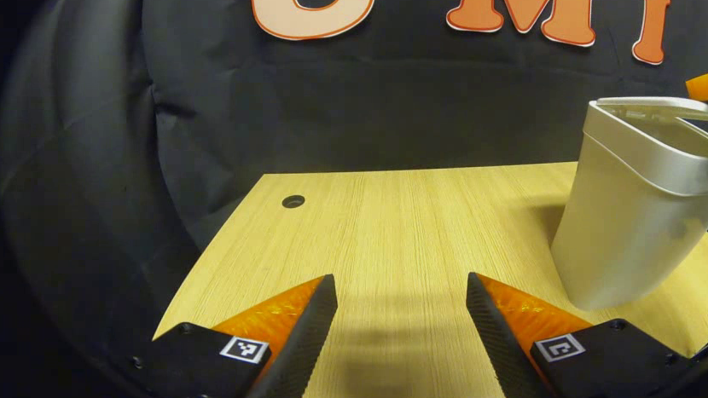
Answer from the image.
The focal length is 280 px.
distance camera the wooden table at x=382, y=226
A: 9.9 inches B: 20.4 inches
B: 20.4 inches
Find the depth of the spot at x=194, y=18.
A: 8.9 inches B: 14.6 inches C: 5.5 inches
B: 14.6 inches
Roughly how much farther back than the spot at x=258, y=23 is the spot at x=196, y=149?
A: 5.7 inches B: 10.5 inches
A: 5.7 inches
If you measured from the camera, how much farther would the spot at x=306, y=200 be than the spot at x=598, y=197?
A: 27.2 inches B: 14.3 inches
B: 14.3 inches
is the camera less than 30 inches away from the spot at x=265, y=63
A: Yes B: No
A: Yes
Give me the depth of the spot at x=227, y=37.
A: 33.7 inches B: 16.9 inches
B: 16.9 inches
